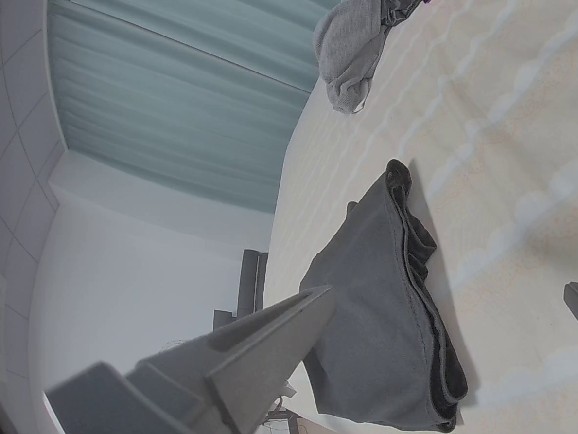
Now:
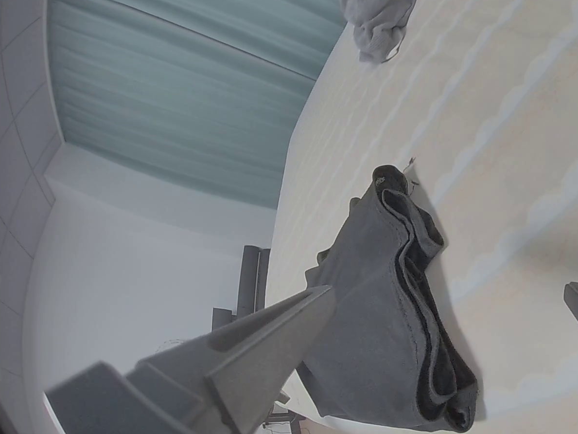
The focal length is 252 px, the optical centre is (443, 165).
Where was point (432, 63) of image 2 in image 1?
[381, 137]
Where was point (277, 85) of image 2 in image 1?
[273, 97]
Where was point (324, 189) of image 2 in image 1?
[307, 220]
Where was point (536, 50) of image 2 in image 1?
[440, 161]
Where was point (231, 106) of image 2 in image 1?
[229, 117]
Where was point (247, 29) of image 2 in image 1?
[242, 45]
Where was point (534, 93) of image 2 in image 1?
[432, 202]
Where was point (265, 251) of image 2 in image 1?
[264, 255]
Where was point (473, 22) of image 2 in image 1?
[410, 106]
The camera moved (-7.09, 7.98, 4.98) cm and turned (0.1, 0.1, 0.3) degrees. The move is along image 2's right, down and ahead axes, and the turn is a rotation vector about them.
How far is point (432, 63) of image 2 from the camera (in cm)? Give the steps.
Match in image 1: (381, 137)
Lens distortion: small
Without the rotation = (381, 137) rotated by (-0.1, -0.1, -0.3) degrees = (380, 138)
Disparity in y = 138 - 63 = 75 px
Pixels from centre = 138 - 165 = -27 px
Depth = (focal length · move down - pixels from centre · move ahead) / disparity = (252 · 7.98 - (-27) · 4.98) / 75 = (2010.96 - (-134.46)) / 75 = 2145.42 / 75 = 28.6 cm
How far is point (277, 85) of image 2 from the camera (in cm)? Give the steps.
Match in image 1: (273, 97)
Lens distortion: too large to triangulate
Estimated depth ≈ 151.4 cm
